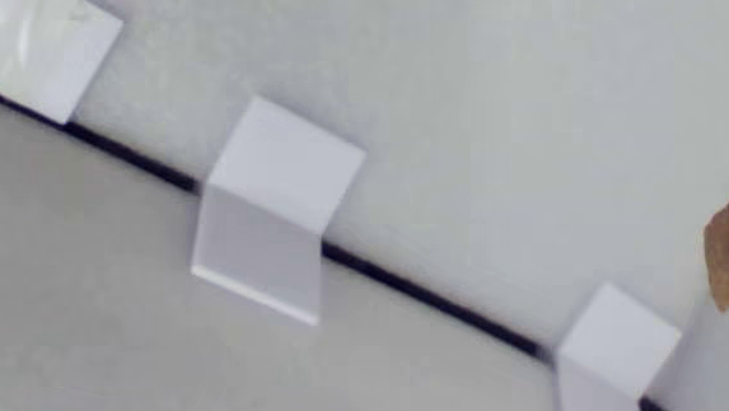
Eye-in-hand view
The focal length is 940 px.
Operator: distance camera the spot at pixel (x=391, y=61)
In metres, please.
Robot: Roughly 0.496 metres
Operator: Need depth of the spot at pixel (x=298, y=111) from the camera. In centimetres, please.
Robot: Roughly 48.8 centimetres
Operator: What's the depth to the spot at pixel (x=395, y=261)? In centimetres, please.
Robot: Roughly 53.0 centimetres
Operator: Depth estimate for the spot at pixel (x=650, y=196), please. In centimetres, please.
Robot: Roughly 57.6 centimetres
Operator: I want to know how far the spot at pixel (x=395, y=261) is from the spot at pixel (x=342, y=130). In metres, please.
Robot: Roughly 0.083 metres
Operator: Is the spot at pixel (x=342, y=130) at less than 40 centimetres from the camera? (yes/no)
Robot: No
